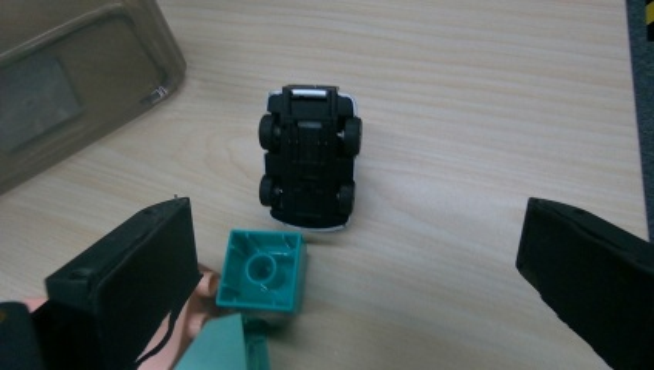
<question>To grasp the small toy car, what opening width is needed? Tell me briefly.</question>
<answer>4.0 centimetres, roughly.</answer>
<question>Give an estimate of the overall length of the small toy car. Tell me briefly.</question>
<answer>Approximately 6.4 centimetres.</answer>
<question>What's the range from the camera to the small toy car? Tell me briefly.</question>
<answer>Roughly 14.6 centimetres from the viewpoint.</answer>
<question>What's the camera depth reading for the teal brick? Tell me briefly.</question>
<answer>Estimated at 14.6 centimetres.</answer>
